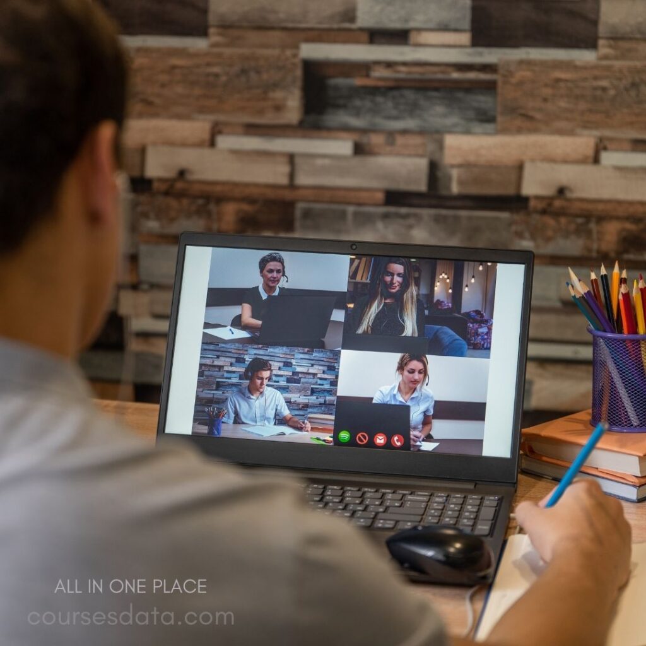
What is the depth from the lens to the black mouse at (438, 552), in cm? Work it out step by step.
Opposite edges: (386, 548), (491, 557)
True size across the line of sight ~ 10.2 cm
Size in the image = sqrt((491 - 386)**2 + (557 - 548)**2) = 105 px
Focal length ~ 770 px
Depth = focal length * true size / size in the image = 770 * 10.2 / 105 = 74.8 cm
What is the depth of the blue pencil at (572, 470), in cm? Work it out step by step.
Opposite edges: (605, 423), (548, 508)
True size across the line of sight ~ 11.1 cm
Size in the image = sqrt((605 - 548)**2 + (508 - 423)**2) = 102 px
Depth = focal length * true size / size in the image = 770 * 11.1 / 102 = 83.8 cm
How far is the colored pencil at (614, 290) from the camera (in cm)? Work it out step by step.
Opposite edges: (617, 260), (614, 319)
True size across the line of sight ~ 8.4 cm
Size in the image = sqrt((617 - 614)**2 + (319 - 260)**2) = 59 px
Depth = focal length * true size / size in the image = 770 * 8.4 / 59 = 109.6 cm
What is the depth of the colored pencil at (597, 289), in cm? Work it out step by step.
Opposite edges: (594, 270), (600, 306)
True size across the line of sight ~ 5.2 cm
Size in the image = sqrt((600 - 594)**2 + (306 - 270)**2) = 36 px
Depth = focal length * true size / size in the image = 770 * 5.2 / 36 = 111.2 cm
